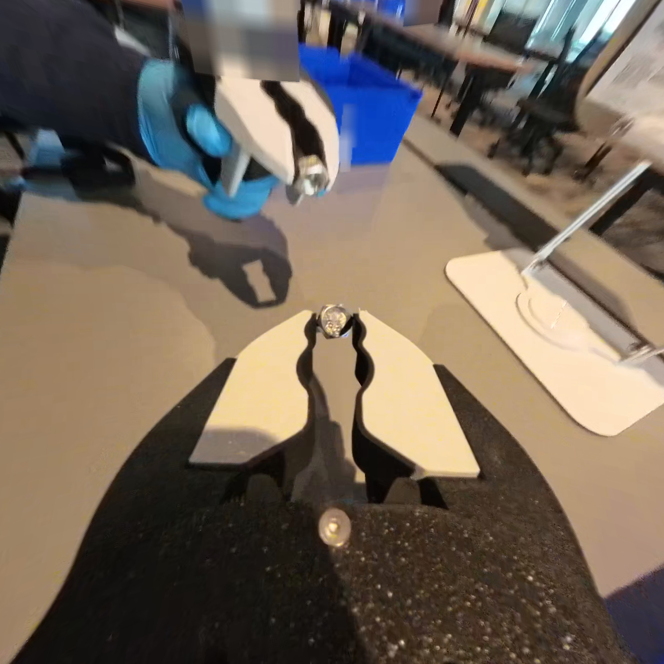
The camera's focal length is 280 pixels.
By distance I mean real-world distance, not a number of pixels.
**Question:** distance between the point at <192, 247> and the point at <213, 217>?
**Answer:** about 59 mm

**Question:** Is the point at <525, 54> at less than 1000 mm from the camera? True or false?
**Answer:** false

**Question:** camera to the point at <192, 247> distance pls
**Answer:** about 287 mm

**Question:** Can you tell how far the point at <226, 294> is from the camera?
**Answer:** about 257 mm

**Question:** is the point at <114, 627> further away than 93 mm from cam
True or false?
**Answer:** false

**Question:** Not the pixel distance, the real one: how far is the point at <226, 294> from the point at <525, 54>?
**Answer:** about 4874 mm

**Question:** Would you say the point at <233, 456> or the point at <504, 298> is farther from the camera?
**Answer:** the point at <504, 298>

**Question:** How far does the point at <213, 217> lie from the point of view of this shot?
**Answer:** about 323 mm

